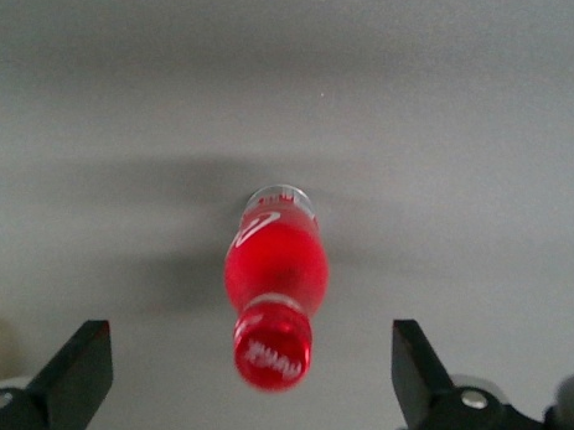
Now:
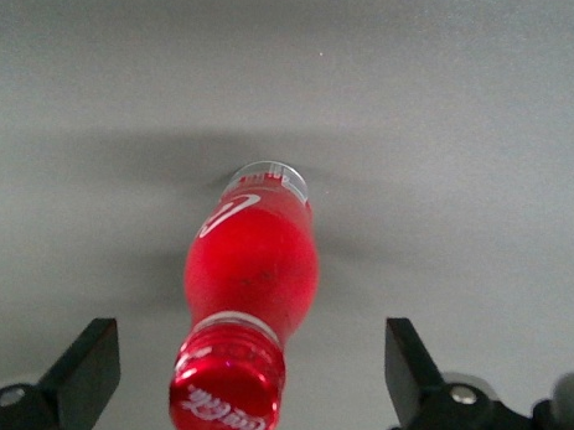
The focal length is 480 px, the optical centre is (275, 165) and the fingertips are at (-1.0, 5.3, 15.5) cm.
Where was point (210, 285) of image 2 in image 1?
[249, 280]
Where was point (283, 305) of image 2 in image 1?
[305, 294]
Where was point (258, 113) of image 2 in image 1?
[270, 144]
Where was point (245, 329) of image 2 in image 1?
[283, 305]
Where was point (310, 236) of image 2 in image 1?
[321, 244]
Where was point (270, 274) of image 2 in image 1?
[295, 271]
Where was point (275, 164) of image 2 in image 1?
[286, 187]
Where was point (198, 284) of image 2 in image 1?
[239, 280]
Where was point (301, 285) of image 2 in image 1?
[317, 280]
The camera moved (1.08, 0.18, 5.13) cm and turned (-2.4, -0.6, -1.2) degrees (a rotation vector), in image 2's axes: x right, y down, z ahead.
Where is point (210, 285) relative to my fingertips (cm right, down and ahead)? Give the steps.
Match in image 1: (249, 280)
Lens distortion: small
Corrected for the turn = (249, 280) rotated by (2.4, 0.6, 1.2) degrees = (252, 258)
Disparity in x = 252 - 210 = 42 px
Pixels from centre = 252 - 275 = -23 px
Depth = (focal length * move right - pixels from centre * move ahead) / disparity = (480 * 1.08 - (-23) * 5.13) / 42 = (518.4 - (-117.99)) / 42 = 636.39 / 42 = 15.2 cm
Right of the camera = (x - centre x) * depth / focal length = (210 - 275) * 15.2 / 480 = -2.1 cm
Down from the camera = (y - centre y) * depth / focal length = (285 - 165) * 15.2 / 480 = 3.8 cm
Offset = (right, down, depth) - fingertips = (-2.1, 3.8, 15.2) - (-1.0, 5.3, 15.5) = (-1.1, -1.5, -0.3) cm
Between the fingers? maybe
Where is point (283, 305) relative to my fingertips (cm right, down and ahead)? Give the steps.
Match in image 1: (305, 294)
Lens distortion: small
Corrected for the turn = (305, 294) rotated by (2.4, 0.6, 1.2) degrees = (307, 273)
Disparity in y = 273 - 305 = -32 px
Pixels from centre = 273 - 165 = 108 px
Depth = (focal length * move down - pixels from centre * move ahead) / disparity = (480 * 0.18 - 108 * 5.13) / (-32) = (86.4 - 554.04) / (-32) = -467.64 / (-32) = 14.6 cm
Right of the camera = (x - centre x) * depth / focal length = (283 - 275) * 14.6 / 480 = 0.2 cm
Down from the camera = (y - centre y) * depth / focal length = (305 - 165) * 14.6 / 480 = 4.3 cm
Offset = (right, down, depth) - fingertips = (0.2, 4.3, 14.6) - (-1.0, 5.3, 15.5) = (1.2, -1.0, -0.9) cm
Between the fingers? maybe
